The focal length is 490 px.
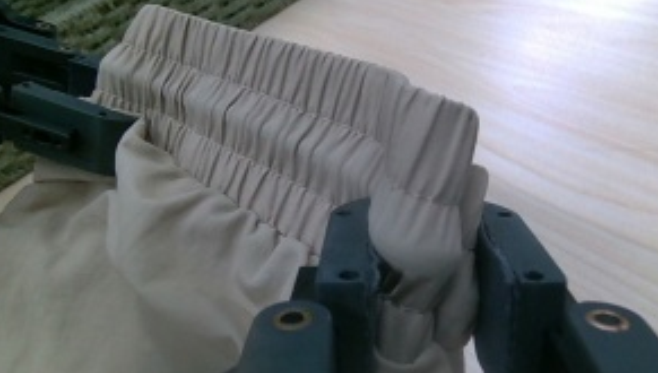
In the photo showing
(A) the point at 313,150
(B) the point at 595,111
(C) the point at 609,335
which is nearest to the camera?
(C) the point at 609,335

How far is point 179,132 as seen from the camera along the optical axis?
0.583 ft

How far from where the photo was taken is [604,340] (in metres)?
0.062

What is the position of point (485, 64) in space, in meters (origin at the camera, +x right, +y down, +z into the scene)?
(0.099, -0.077, 0.308)

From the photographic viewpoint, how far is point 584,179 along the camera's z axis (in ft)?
0.738

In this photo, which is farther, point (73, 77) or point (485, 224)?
point (73, 77)

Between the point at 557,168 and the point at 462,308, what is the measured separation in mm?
174

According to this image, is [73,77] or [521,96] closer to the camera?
[73,77]

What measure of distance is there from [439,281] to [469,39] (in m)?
0.285

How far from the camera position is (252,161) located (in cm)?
15.3

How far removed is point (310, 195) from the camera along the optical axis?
130 millimetres

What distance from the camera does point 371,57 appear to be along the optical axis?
345 millimetres

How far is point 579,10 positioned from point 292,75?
0.268m

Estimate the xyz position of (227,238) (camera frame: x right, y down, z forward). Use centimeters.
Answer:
(-2.7, 1.4, 13.7)

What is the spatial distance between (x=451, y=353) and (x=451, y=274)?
0.054ft

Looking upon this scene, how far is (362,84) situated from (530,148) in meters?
0.159

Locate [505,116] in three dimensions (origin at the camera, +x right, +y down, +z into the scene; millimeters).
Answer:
(99, -39, 270)

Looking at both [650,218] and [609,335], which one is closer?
[609,335]

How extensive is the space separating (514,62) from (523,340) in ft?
0.871

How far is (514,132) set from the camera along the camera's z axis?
0.259 meters

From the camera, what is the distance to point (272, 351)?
0.208 feet

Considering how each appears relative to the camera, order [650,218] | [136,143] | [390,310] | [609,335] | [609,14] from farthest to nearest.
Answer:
1. [609,14]
2. [650,218]
3. [136,143]
4. [390,310]
5. [609,335]

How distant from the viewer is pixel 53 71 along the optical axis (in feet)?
0.705
